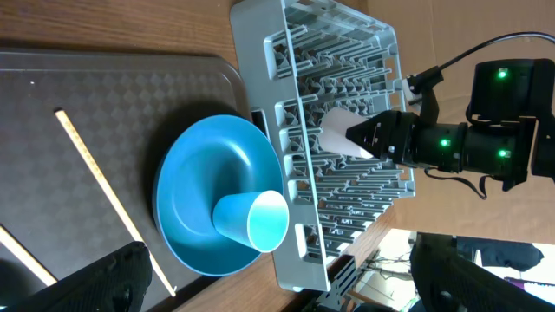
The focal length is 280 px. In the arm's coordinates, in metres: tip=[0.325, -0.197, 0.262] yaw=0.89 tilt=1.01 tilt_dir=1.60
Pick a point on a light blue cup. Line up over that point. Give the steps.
Light blue cup: pixel (258, 224)
Spot straight below the gripper: (63, 212)
Offset right in the image ≈ 0.205 m
Offset up in the image ≈ -0.022 m
Image right, in the arm's axes = (cos(yaw), sin(yaw)) = (cos(0.89), sin(0.89)) = (0.629, 0.777)
Image up, in the arm's axes = (-sin(yaw), cos(yaw)) = (-0.777, 0.629)
Move = offset right × image right + offset up × image up = 0.205 × (0.629, 0.777) + (-0.022) × (-0.777, 0.629) = (0.146, 0.145) m
New position = tip + move = (0.325, -0.197) + (0.146, 0.145) = (0.471, -0.052) m
Distance to move = √(0.146² + 0.145²) = 0.206 m
Lined up to begin with (within 0.02 m)? 0.206 ≥ 0.02, so no
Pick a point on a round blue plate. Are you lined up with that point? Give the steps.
Round blue plate: pixel (220, 163)
Spot straight below the gripper: (63, 212)
Offset right in the image ≈ 0.178 m
Offset up in the image ≈ 0.061 m
Image right, in the arm's axes = (cos(yaw), sin(yaw)) = (cos(0.89), sin(0.89)) = (0.629, 0.777)
Image up, in the arm's axes = (-sin(yaw), cos(yaw)) = (-0.777, 0.629)
Move = offset right × image right + offset up × image up = 0.178 × (0.629, 0.777) + 0.061 × (-0.777, 0.629) = (0.065, 0.177) m
New position = tip + move = (0.325, -0.197) + (0.065, 0.177) = (0.390, -0.020) m
Distance to move = √(0.065² + 0.177²) = 0.189 m
Lined up (within 0.02 m)? 0.189 ≥ 0.02, so no
